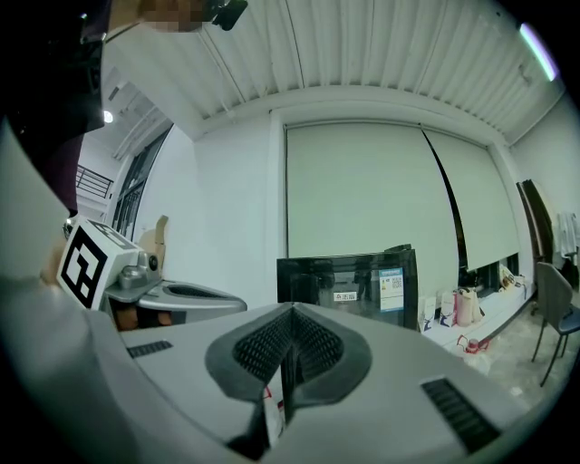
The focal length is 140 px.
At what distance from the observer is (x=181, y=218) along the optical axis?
1.310m

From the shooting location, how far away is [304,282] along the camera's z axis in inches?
14.37

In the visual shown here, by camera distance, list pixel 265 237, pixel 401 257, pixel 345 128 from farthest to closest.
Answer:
pixel 345 128
pixel 265 237
pixel 401 257

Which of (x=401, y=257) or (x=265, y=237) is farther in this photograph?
(x=265, y=237)

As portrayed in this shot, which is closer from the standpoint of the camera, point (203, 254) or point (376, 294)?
point (376, 294)

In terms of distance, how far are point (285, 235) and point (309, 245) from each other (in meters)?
0.214

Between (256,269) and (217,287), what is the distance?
16.44 inches

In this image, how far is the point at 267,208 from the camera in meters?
1.054

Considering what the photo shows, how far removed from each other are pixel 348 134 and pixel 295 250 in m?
1.395

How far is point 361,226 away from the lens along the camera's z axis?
42.89 inches

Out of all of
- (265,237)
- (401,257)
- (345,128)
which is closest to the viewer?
(401,257)

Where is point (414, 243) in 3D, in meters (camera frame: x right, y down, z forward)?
(1.086, 0.089, 0.979)

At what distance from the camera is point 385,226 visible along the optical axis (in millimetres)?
1053

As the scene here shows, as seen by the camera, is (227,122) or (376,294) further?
(227,122)

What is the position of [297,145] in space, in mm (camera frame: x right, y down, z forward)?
(60, -967, 1358)

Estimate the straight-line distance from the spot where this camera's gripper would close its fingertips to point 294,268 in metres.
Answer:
0.277

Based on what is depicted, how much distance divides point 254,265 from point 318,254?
1.700 feet

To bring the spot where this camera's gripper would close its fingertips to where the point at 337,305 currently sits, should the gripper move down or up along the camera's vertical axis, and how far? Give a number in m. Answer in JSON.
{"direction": "down", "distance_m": 0.140}

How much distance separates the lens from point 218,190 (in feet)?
4.137

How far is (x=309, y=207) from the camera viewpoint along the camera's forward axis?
1194 mm

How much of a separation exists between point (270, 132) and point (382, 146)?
1223mm

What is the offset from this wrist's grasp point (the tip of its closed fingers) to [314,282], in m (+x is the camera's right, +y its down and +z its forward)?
(0.066, 0.080, 0.252)

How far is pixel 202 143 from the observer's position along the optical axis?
1534 mm

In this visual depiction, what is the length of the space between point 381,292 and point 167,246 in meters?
1.977

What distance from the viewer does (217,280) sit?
1.063m

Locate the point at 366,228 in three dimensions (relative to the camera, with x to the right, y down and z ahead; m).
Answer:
(0.629, -0.038, 1.078)

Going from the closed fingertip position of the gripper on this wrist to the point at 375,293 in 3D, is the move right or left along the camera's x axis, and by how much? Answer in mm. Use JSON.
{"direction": "right", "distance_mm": 226}
